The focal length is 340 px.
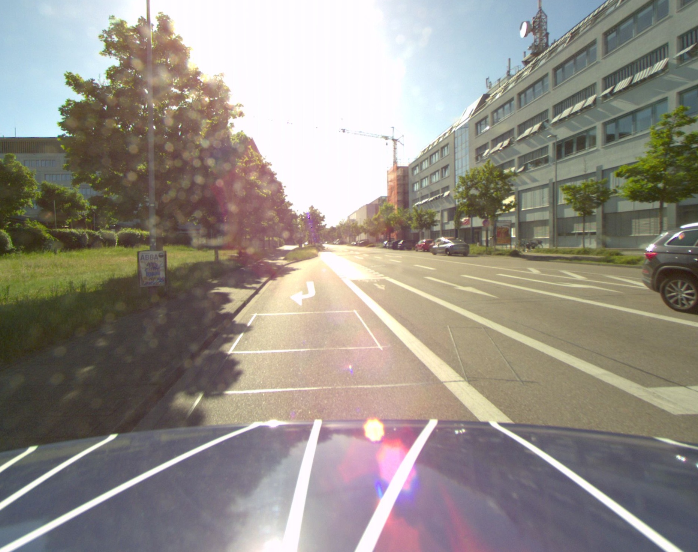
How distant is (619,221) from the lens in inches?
1105

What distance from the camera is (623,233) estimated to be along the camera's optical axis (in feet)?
91.3

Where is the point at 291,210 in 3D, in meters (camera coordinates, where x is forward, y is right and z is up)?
(53.78, -9.52, 10.56)

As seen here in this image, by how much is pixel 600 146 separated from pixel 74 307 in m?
35.7

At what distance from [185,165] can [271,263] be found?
47.7ft

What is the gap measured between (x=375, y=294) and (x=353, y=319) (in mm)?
3316

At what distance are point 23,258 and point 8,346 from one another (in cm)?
2209

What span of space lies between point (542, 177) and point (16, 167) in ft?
153

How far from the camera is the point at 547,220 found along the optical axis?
35887mm

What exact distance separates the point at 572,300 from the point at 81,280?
55.5 feet

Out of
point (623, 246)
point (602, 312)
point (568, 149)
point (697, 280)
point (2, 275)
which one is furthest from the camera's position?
point (568, 149)

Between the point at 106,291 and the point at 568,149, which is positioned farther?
the point at 568,149

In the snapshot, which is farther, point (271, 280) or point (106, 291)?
point (271, 280)

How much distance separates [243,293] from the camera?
10.2 m

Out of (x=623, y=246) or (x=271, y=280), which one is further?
(x=623, y=246)

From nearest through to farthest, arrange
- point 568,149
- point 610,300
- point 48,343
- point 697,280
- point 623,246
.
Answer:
point 48,343, point 697,280, point 610,300, point 623,246, point 568,149

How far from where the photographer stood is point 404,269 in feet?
59.6

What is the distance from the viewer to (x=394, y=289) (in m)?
11.4

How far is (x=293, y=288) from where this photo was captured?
39.7 feet

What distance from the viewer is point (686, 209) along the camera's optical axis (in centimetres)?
2376

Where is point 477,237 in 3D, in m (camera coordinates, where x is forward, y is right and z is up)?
(54.65, 19.55, 6.15)

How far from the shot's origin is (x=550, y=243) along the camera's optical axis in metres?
35.8

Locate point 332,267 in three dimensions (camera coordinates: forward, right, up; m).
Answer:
(20.40, -1.08, 0.52)
